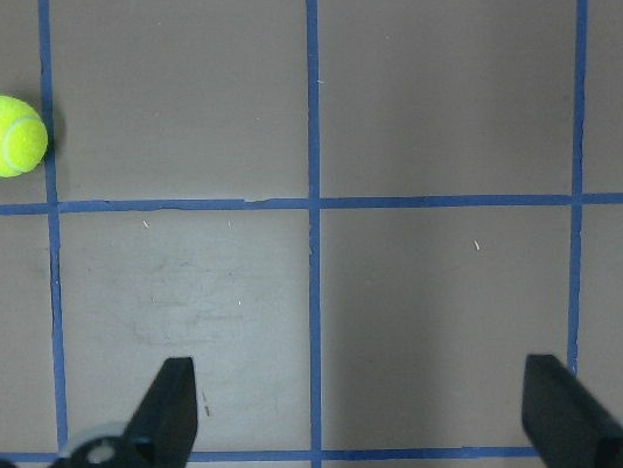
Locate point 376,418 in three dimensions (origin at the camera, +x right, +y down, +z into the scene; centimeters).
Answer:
(6.0, 17.1, 49.9)

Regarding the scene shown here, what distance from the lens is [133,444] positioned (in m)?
0.105

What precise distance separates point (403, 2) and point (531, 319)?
314 mm

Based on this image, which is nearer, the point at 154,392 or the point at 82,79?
the point at 154,392

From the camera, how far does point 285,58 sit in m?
0.498

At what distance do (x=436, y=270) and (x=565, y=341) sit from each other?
13.6cm

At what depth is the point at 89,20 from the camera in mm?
495

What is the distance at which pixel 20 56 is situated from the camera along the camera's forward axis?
0.496 meters

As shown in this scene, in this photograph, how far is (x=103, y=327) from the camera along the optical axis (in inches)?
19.69

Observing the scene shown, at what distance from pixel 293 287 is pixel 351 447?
6.22 inches

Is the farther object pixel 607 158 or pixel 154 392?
pixel 607 158

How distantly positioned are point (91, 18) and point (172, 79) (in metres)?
0.092

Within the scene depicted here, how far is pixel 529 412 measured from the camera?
136mm

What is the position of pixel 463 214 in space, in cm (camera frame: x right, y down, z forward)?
(14.1, -1.8, 50.1)

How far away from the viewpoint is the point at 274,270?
1.641 feet

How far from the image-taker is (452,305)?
0.500 m

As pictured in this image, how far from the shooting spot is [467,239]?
50.0cm

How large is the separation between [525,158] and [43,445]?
52.1 cm

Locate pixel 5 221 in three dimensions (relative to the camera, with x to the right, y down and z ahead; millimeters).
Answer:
(-282, -12, 499)

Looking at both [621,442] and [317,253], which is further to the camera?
[317,253]

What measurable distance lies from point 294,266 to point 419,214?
0.125 meters
